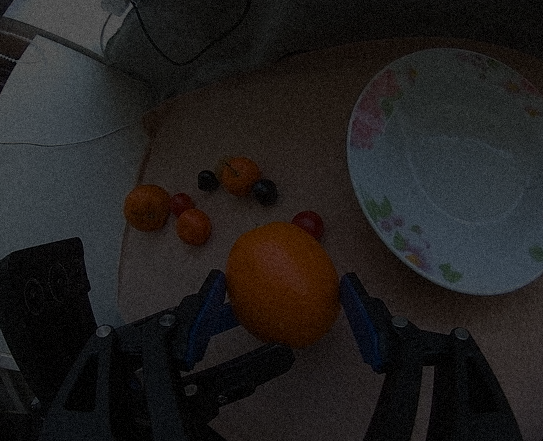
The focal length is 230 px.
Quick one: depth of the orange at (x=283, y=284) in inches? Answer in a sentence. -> The camera's distance to the orange at (x=283, y=284) comes out to 4.1 inches.
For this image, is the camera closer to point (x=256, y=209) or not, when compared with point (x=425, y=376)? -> No.
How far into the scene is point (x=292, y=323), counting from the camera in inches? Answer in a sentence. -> The z-distance from the camera to point (x=292, y=323) is 4.0 inches.
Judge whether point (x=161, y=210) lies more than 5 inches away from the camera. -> Yes.
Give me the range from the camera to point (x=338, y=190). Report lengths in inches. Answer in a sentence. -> The z-distance from the camera to point (x=338, y=190) is 6.8 inches.
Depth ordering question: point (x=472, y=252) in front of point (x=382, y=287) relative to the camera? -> Yes.
